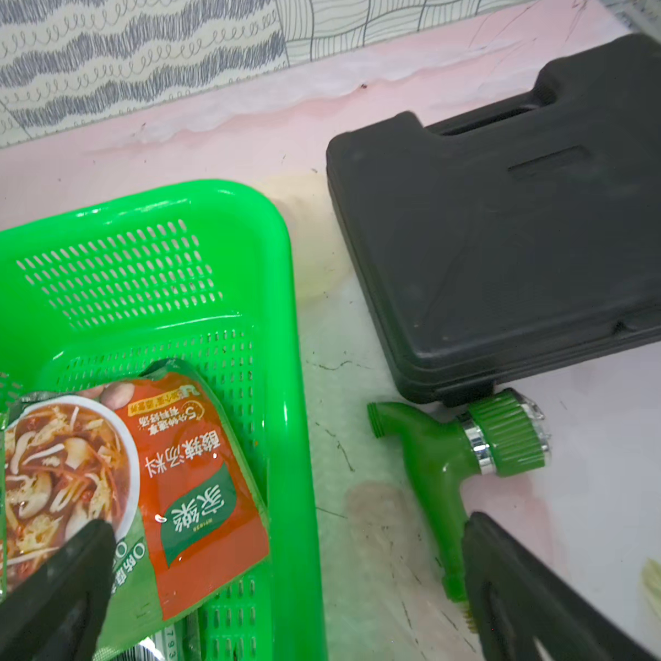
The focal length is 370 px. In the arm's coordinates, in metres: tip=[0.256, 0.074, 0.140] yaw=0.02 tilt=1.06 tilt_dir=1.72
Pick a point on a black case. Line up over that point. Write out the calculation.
Black case: at (591, 218)
Going straight down, the gripper lands at: (308, 546)
Gap right in the image: about 0.149 m
Gap up in the image: about 0.141 m
Image right, in the arm's axes = (cos(yaw), sin(yaw)) = (cos(0.02), sin(0.02)) = (1.000, 0.020)
Image up, in the arm's axes = (-sin(yaw), cos(yaw)) = (-0.020, 1.000)
Move = gap right * image right + gap up * image up = 0.149 * (1.000, 0.020) + 0.141 * (-0.020, 1.000) = (0.146, 0.144) m
New position = tip + move = (0.256, 0.074) + (0.146, 0.144) = (0.402, 0.218) m
Length of the move = sqrt(0.146^2 + 0.144^2) = 0.205 m
Lined up already (within 0.02 m)? 0.205 >= 0.02, so no
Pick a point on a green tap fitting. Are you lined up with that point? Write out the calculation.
Green tap fitting: at (495, 439)
Going straight down, the gripper lands at: (308, 546)
Gap right in the image: about 0.084 m
Gap up in the image: about 0.047 m
Image right, in the arm's axes = (cos(yaw), sin(yaw)) = (cos(0.02), sin(0.02)) = (1.000, 0.020)
Image up, in the arm's axes = (-sin(yaw), cos(yaw)) = (-0.020, 1.000)
Move = gap right * image right + gap up * image up = 0.084 * (1.000, 0.020) + 0.047 * (-0.020, 1.000) = (0.083, 0.049) m
New position = tip + move = (0.256, 0.074) + (0.083, 0.049) = (0.339, 0.123) m
Length of the move = sqrt(0.083^2 + 0.049^2) = 0.096 m
Lined up (within 0.02 m)? 0.096 >= 0.02, so no
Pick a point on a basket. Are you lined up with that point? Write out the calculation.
Basket: at (157, 274)
Going straight down, the gripper lands at: (308, 546)
Gap right in the image: about -0.116 m
Gap up in the image: about 0.168 m
Image right, in the arm's axes = (cos(yaw), sin(yaw)) = (cos(0.02), sin(0.02)) = (1.000, 0.020)
Image up, in the arm's axes = (-sin(yaw), cos(yaw)) = (-0.020, 1.000)
Move = gap right * image right + gap up * image up = -0.116 * (1.000, 0.020) + 0.168 * (-0.020, 1.000) = (-0.119, 0.166) m
New position = tip + move = (0.256, 0.074) + (-0.119, 0.166) = (0.137, 0.240) m
Length of the move = sqrt((-0.119)^2 + 0.166^2) = 0.204 m
Lined up (within 0.02 m)? 0.204 >= 0.02, so no
